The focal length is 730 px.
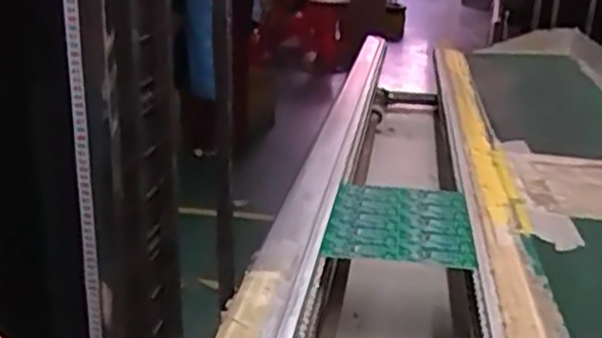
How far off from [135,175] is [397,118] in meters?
0.88

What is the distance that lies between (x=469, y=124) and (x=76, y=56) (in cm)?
58.3

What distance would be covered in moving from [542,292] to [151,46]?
2.845 feet

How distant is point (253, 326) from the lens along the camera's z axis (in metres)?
0.47

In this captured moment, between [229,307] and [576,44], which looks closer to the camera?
[229,307]

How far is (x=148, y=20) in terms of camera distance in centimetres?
122.7

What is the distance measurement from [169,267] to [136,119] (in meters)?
0.36

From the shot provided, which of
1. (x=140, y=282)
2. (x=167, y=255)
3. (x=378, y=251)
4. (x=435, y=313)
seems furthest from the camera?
(x=167, y=255)

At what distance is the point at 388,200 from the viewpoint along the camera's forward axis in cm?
75.8

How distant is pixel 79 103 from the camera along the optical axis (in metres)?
0.93

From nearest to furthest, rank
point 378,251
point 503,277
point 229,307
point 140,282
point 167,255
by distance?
point 229,307 → point 503,277 → point 378,251 → point 140,282 → point 167,255

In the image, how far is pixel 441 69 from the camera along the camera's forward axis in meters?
1.72

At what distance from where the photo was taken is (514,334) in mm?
473

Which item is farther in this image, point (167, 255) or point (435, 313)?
point (167, 255)

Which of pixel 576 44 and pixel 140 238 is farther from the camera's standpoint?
pixel 576 44

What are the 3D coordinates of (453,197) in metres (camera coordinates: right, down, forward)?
(0.159, 0.029, 0.768)

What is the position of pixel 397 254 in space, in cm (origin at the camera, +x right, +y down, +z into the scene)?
(8.3, 7.4, 63.6)

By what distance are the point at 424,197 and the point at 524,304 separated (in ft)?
0.89

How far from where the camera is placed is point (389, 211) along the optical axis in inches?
28.71

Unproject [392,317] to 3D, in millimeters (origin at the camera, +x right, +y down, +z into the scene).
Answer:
(92, 149, 736)

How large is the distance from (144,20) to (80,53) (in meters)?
0.30

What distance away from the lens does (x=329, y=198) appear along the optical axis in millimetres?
760

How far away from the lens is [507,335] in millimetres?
467
